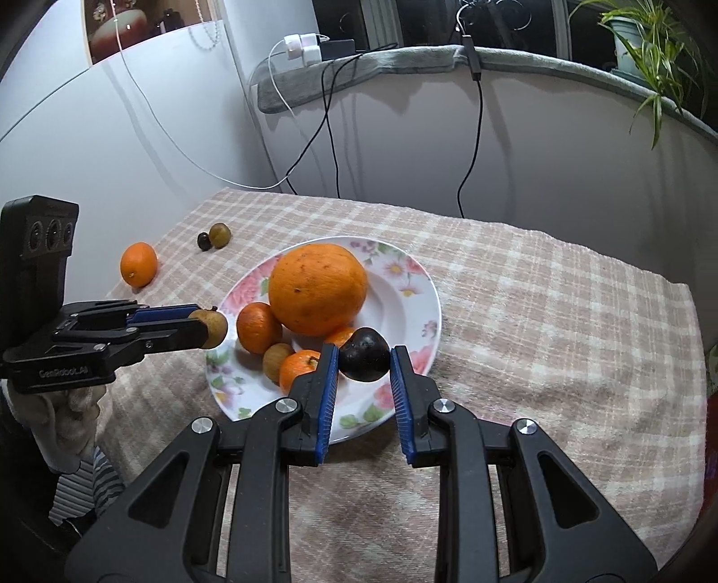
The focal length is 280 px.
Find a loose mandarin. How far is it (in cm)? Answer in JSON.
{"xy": [139, 263], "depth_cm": 30.7}
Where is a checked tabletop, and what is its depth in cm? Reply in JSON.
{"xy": [538, 314], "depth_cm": 19.3}
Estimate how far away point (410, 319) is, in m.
0.19
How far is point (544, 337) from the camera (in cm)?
17.7
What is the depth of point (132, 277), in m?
0.30
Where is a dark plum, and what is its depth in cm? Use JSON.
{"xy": [364, 354], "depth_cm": 11.7}
